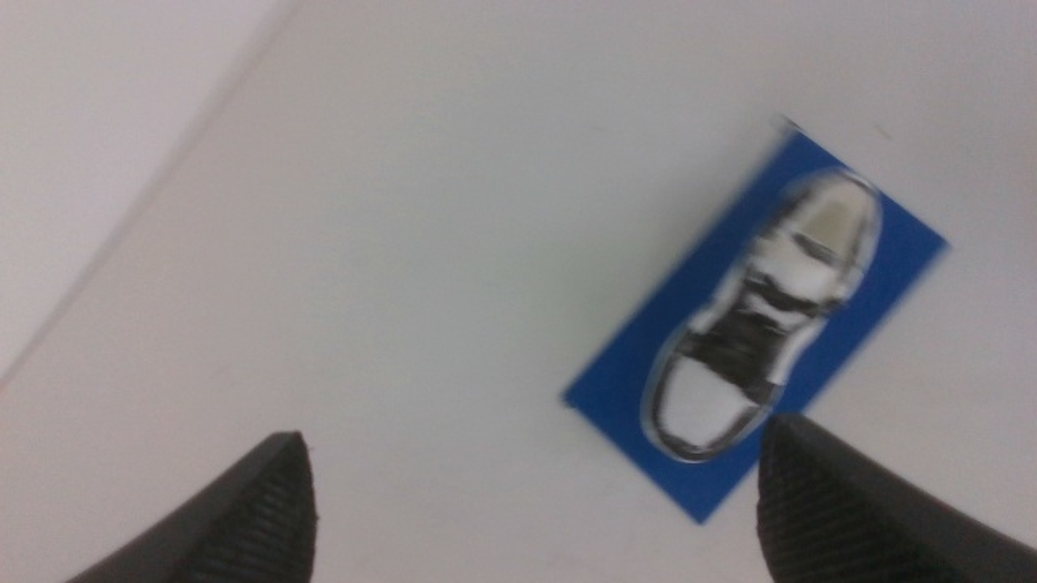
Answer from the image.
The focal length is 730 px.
Query: Measure longest side of the shoe at x=754, y=316.
A) 32.2cm
B) 7.5cm
C) 15.5cm
D) 3.6cm
Result: C
Query: Does the shoe at x=754, y=316 stretch wider than 2.1cm?
A) No
B) Yes
Result: B
Query: How far away from the viewer does the shoe at x=754, y=316 sit?
A) 16.7cm
B) 33.4cm
C) 66.6cm
Result: B
